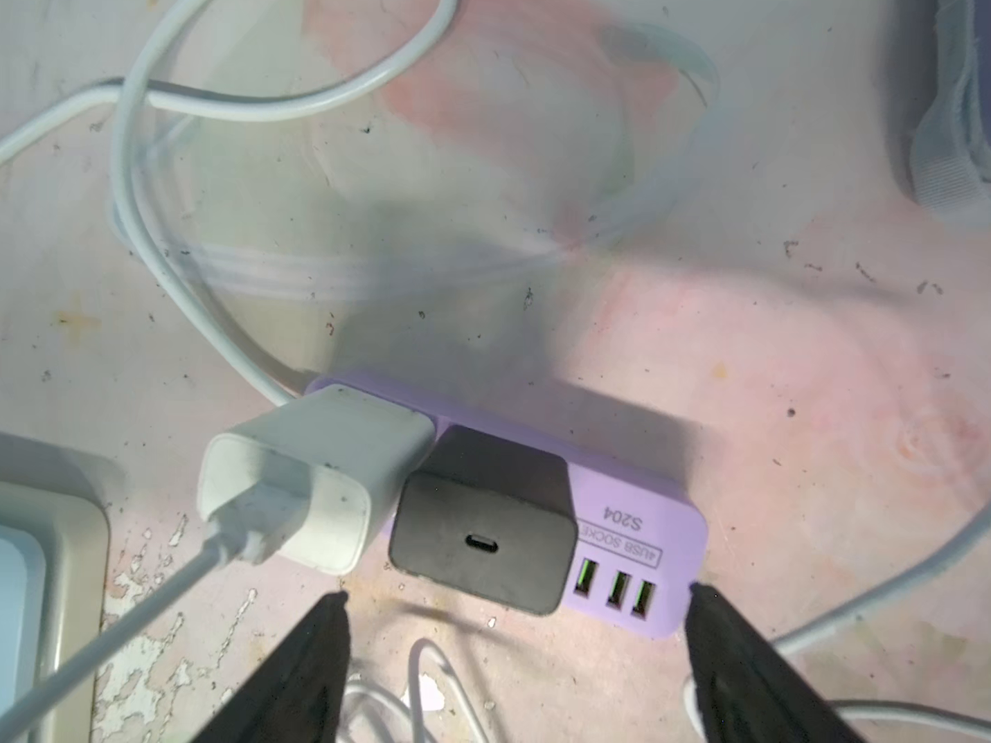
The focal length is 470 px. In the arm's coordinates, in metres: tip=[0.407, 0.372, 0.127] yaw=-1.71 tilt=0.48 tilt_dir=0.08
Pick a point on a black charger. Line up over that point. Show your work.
Black charger: pixel (485, 531)
Going straight down, the gripper lands at: (520, 550)
Gap right in the image ≈ -0.010 m
Gap up in the image ≈ 0.004 m
Image right, in the arm's axes = (cos(yaw), sin(yaw)) = (cos(-1.71), sin(-1.71)) = (-0.139, -0.990)
Image up, in the arm's axes = (-sin(yaw), cos(yaw)) = (0.990, -0.139)
Move = gap right · image right + gap up · image up = -0.010 · (-0.139, -0.990) + 0.004 · (0.990, -0.139) = (0.005, 0.009) m
New position = tip + move = (0.407, 0.372) + (0.005, 0.009) = (0.412, 0.381) m
Distance to move = √(0.005² + 0.009²) = 0.010 m
Lined up to begin with (within 0.02 m)? 0.010 < 0.02, so yes
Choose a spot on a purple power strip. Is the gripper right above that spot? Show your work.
Purple power strip: pixel (626, 545)
Going straight down, the gripper lands at: (520, 550)
Gap right in the image ≈ 0.035 m
Gap up in the image ≈ -0.018 m
Image right, in the arm's axes = (cos(yaw), sin(yaw)) = (cos(-1.71), sin(-1.71)) = (-0.139, -0.990)
Image up, in the arm's axes = (-sin(yaw), cos(yaw)) = (0.990, -0.139)
Move = gap right · image right + gap up · image up = 0.035 · (-0.139, -0.990) + (-0.018) · (0.990, -0.139) = (-0.023, -0.032) m
New position = tip + move = (0.407, 0.372) + (-0.023, -0.032) = (0.384, 0.340) m
Distance to move = √((-0.023)² + (-0.032)²) = 0.039 m
Lined up (within 0.02 m)? 0.039 ≥ 0.02, so no
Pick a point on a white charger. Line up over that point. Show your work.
White charger: pixel (303, 487)
Going straight down, the gripper lands at: (520, 550)
Gap right in the image ≈ -0.056 m
Gap up in the image ≈ 0.014 m
Image right, in the arm's axes = (cos(yaw), sin(yaw)) = (cos(-1.71), sin(-1.71)) = (-0.139, -0.990)
Image up, in the arm's axes = (-sin(yaw), cos(yaw)) = (0.990, -0.139)
Move = gap right · image right + gap up · image up = -0.056 · (-0.139, -0.990) + 0.014 · (0.990, -0.139) = (0.022, 0.053) m
New position = tip + move = (0.407, 0.372) + (0.022, 0.053) = (0.429, 0.425) m
Distance to move = √(0.022² + 0.053²) = 0.057 m
Lined up to begin with (within 0.02 m)? 0.057 ≥ 0.02, so no
